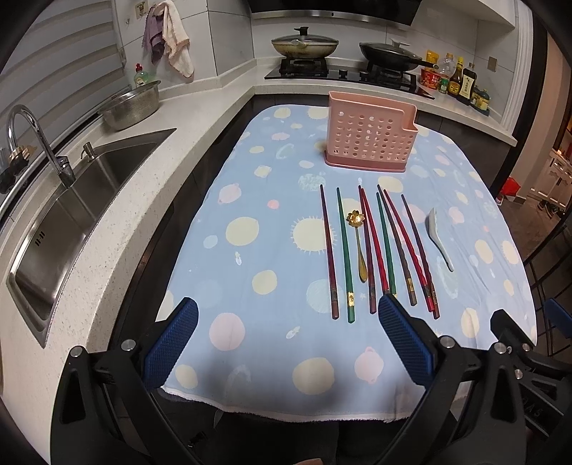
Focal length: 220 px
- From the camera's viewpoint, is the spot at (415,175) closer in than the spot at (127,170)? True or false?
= true
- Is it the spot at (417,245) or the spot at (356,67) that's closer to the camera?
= spot at (417,245)
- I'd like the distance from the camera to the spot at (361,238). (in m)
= 0.324
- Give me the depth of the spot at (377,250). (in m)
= 0.305
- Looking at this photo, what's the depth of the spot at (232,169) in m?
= 0.434
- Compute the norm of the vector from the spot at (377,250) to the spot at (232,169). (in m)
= 0.320
